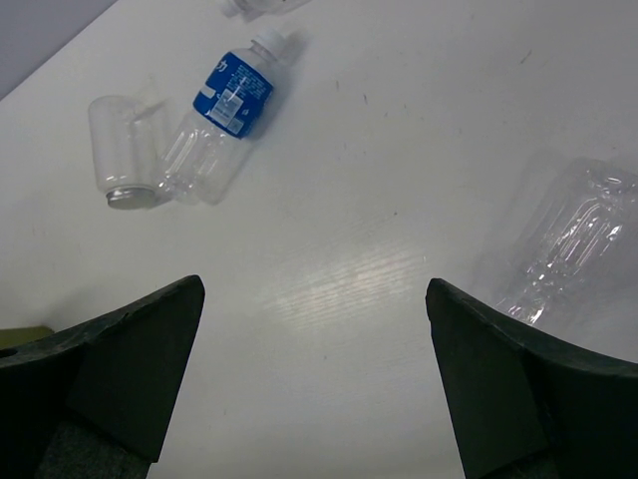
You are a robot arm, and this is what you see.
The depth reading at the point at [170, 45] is 19.7 inches.
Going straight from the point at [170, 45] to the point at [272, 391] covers 17.5 inches.
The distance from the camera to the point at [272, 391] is 16.4 inches.
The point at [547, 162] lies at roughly 12.6 inches from the camera.
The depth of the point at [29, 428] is 2.6 inches.
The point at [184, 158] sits 18.9 inches from the camera.
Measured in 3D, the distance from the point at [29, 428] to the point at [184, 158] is 17.8 inches.
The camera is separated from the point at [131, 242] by 20.2 inches.
